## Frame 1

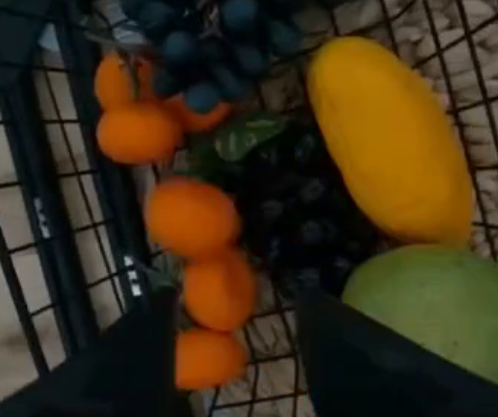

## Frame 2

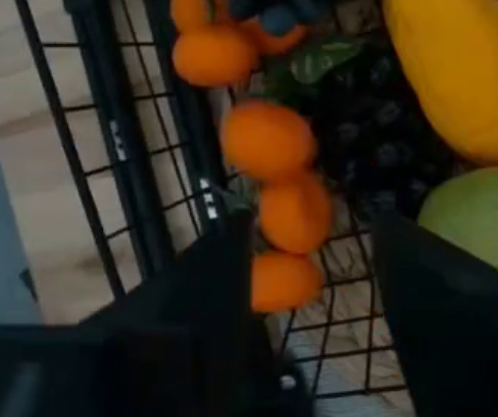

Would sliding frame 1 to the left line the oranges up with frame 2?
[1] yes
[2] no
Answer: [2] no
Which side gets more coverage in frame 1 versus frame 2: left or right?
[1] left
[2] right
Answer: [2] right
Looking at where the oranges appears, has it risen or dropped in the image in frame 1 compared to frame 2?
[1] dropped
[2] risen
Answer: [1] dropped
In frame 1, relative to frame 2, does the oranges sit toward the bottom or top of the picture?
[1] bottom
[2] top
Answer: [1] bottom
